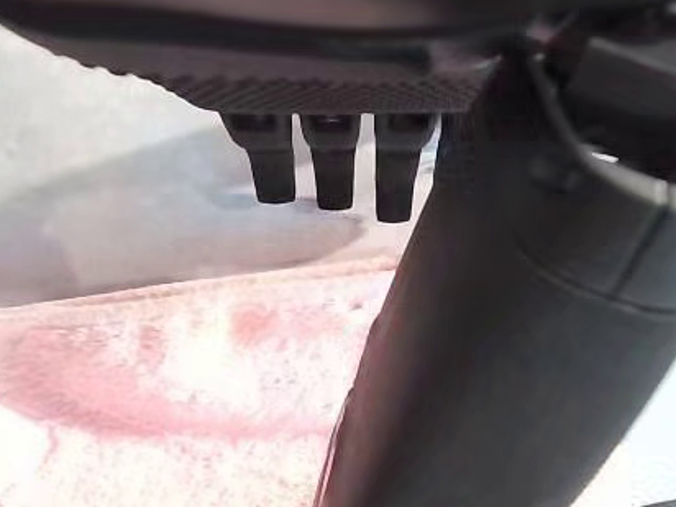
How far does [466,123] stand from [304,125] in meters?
0.097

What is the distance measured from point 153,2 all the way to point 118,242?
173 mm

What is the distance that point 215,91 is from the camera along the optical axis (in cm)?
8.0

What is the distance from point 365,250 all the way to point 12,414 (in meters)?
0.139

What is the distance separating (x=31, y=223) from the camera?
202 millimetres

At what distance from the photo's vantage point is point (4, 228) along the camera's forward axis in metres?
0.201

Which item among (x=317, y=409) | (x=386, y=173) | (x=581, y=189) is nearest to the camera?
(x=581, y=189)

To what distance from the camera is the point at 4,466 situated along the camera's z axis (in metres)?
0.168

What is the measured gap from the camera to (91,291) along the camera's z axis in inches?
8.28

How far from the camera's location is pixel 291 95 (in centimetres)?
8.1

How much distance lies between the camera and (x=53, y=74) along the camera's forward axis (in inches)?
7.43

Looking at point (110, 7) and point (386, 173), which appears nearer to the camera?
point (110, 7)

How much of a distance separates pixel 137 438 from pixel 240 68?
15.7 cm

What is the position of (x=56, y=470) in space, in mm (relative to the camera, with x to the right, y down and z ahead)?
(-92, 71, 172)

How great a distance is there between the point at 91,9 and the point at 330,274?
5.89 inches

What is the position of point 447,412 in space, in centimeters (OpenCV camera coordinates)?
(1.4, 2.0, 6.2)

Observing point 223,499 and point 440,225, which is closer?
point 440,225

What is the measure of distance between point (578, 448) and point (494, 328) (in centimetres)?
2.0

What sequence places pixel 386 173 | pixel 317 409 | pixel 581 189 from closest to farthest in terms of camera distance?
pixel 581 189
pixel 386 173
pixel 317 409

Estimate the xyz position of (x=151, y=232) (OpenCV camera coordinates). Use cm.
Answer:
(-7.6, -0.9, 20.7)

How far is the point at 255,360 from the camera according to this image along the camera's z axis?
18.8 centimetres

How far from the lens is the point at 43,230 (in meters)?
0.203

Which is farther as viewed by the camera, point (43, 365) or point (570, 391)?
point (43, 365)
